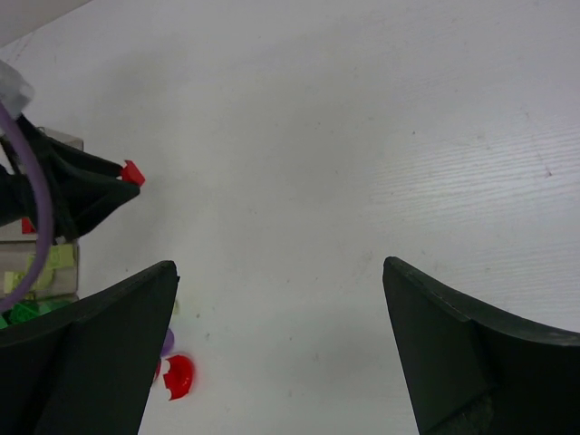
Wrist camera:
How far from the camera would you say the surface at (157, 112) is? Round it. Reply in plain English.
Close to 48 cm.
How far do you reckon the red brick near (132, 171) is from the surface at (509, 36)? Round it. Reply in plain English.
Looks like 39 cm.
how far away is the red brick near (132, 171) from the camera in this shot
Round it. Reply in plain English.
I'd say 38 cm.
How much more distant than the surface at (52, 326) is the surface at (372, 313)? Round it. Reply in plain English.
Approximately 28 cm.
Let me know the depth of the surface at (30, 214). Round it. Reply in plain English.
The camera is 28 cm from the surface at (30, 214).
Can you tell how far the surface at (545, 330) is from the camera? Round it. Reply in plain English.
About 7 cm from the camera.
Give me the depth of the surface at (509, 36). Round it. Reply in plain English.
Looks like 33 cm.
